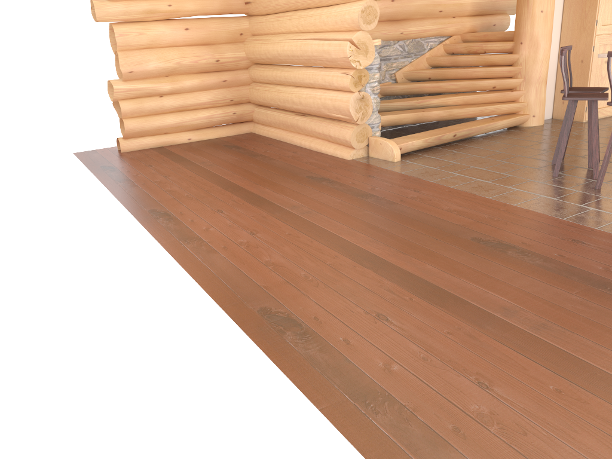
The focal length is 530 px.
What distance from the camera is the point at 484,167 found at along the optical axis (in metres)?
6.39

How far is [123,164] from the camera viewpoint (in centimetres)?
782

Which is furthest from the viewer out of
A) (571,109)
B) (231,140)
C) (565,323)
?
(231,140)

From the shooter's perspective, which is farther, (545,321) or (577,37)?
(577,37)

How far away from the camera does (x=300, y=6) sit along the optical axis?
766 centimetres

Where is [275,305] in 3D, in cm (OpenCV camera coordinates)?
(-20, 50, 349)

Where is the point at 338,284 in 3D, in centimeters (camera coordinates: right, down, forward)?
(23, 39, 371)

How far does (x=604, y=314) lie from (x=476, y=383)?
1.10 meters

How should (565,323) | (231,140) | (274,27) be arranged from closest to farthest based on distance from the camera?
1. (565,323)
2. (274,27)
3. (231,140)

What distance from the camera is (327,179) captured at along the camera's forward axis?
6.31 m

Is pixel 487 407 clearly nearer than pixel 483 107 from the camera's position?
Yes

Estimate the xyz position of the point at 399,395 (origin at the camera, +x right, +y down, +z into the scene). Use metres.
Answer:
(0.45, 0.81, 2.57)

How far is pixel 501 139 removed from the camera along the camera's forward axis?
25.5 feet

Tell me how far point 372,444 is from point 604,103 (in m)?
8.55

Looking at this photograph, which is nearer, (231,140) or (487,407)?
(487,407)

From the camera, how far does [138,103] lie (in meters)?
8.53

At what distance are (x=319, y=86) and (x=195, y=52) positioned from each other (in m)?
2.49

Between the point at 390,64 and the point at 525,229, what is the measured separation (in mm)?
5010

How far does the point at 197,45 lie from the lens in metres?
8.82

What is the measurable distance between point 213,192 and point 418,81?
15.4 feet

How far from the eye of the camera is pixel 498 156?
6813mm

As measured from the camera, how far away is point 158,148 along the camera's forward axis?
876cm

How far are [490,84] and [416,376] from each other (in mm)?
6893
